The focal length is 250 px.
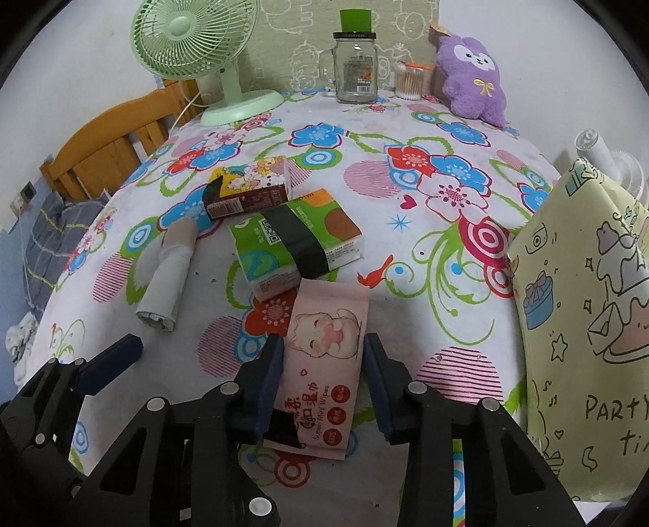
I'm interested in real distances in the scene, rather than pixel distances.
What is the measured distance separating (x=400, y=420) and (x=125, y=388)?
170 millimetres

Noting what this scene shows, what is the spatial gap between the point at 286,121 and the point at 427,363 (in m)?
0.366

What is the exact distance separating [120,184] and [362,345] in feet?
3.173

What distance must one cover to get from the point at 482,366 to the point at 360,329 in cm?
7.6

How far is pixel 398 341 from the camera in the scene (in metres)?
0.129

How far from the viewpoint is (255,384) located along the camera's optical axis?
8.1 cm

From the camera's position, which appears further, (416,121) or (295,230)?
(416,121)

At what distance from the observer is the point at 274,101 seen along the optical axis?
0.379 meters

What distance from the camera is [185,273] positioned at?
6.31 inches

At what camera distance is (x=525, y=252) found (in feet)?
0.383

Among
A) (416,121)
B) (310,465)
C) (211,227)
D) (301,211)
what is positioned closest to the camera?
(310,465)

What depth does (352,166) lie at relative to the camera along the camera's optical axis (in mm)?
229

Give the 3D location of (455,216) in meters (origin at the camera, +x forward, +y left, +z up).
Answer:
(0.181, -0.109, 0.050)

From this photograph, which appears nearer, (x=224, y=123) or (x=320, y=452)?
(x=320, y=452)

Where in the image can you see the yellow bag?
(584, 324)

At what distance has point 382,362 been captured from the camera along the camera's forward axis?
0.309ft

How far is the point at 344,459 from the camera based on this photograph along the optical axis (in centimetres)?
9.6

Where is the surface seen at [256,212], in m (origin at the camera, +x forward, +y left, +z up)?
(0.200, 0.055, 0.055)

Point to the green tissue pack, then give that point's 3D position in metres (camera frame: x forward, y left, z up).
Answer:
(296, 247), at (0.140, 0.014, 0.017)

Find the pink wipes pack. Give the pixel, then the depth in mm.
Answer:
(325,357), 115 mm
